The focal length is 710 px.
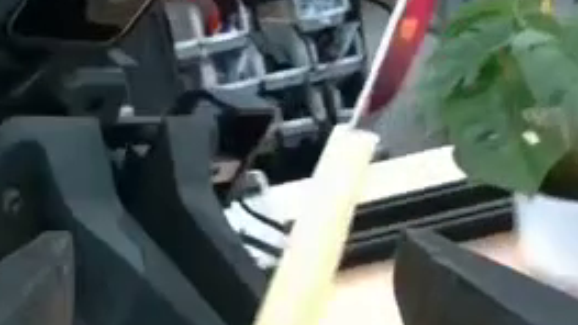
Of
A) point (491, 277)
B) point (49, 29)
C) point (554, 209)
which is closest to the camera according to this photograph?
point (491, 277)

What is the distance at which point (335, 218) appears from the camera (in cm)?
14.7

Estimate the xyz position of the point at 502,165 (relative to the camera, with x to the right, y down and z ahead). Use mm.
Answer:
(135, 1, 491)

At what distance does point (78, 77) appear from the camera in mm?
180

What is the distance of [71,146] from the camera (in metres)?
0.156

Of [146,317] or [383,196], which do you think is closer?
[146,317]

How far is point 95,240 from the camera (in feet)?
0.499

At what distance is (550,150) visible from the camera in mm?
472

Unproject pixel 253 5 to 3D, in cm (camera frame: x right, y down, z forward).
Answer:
(-11.6, -49.1, 220.4)

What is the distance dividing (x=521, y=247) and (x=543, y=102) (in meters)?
0.210

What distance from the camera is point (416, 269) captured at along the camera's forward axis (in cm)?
10.4

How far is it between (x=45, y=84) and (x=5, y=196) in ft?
0.124

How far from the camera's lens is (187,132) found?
19.5 cm

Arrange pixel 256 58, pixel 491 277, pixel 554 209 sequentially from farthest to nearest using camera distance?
pixel 256 58 > pixel 554 209 > pixel 491 277

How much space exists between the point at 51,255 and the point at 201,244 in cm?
8.8

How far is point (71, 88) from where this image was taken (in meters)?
0.177

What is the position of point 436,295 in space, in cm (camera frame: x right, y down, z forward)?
(1.9, 1.7, 9.8)

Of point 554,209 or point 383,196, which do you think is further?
point 383,196

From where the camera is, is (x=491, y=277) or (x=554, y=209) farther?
(x=554, y=209)

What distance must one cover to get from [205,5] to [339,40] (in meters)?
0.437

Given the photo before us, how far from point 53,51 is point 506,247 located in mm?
524

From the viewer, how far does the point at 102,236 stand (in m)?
0.152

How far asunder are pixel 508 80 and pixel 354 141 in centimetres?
37.3
